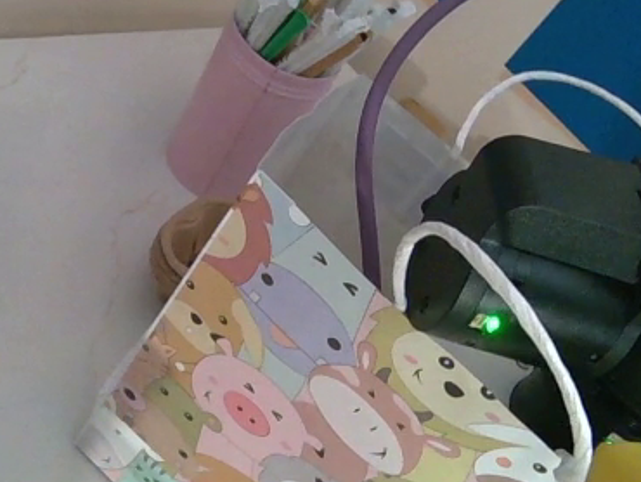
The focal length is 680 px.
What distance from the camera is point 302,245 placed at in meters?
0.25

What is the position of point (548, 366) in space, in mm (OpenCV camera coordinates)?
(74, 41, 237)

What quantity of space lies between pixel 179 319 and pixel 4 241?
254 millimetres

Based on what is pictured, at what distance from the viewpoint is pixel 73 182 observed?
0.56m

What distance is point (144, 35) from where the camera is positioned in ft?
2.43

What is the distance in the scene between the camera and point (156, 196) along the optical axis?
59.4cm

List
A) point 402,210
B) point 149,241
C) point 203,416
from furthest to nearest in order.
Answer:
point 149,241
point 402,210
point 203,416

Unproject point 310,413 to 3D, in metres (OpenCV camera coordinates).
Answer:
(-0.005, 0.074, 0.295)

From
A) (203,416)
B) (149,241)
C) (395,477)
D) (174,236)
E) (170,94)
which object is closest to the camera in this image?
(395,477)

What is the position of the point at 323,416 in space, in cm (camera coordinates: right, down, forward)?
(0.0, 7.4, 29.2)

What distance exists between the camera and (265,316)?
0.28 meters

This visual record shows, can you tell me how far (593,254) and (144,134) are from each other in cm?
50.4

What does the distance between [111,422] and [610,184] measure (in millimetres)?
291

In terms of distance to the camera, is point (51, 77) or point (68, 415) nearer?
point (68, 415)

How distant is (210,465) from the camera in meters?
0.35

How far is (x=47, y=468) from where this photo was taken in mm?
403

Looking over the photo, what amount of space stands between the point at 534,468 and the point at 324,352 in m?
0.08

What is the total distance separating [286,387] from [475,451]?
0.262 feet

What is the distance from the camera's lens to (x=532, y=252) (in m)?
0.21

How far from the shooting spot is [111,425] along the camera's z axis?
384 millimetres

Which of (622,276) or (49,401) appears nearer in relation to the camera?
(622,276)

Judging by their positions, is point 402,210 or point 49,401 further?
point 49,401

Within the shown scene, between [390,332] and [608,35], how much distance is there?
2.099 feet
